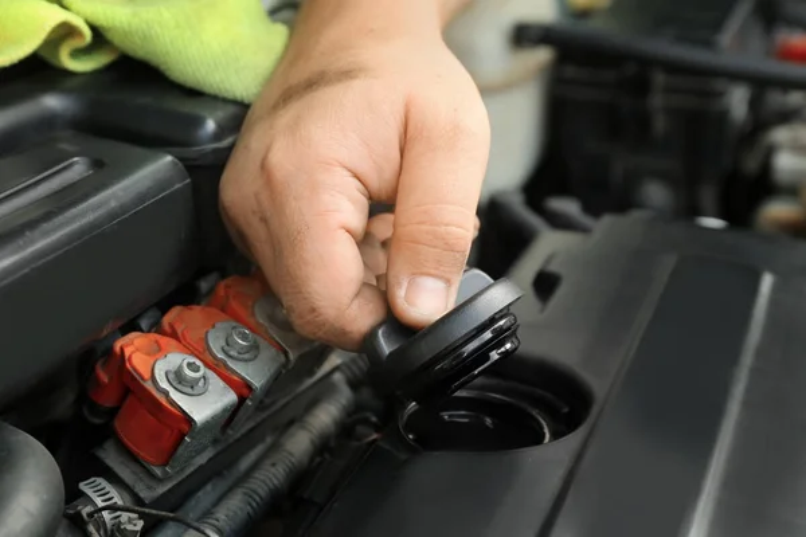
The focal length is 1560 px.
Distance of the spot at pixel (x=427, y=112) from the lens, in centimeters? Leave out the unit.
49.4
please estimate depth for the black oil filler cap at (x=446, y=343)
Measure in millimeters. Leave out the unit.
450
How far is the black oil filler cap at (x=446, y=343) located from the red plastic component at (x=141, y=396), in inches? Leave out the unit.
3.6
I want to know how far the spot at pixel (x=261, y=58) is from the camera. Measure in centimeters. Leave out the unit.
54.5
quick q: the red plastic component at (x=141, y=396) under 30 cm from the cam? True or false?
False
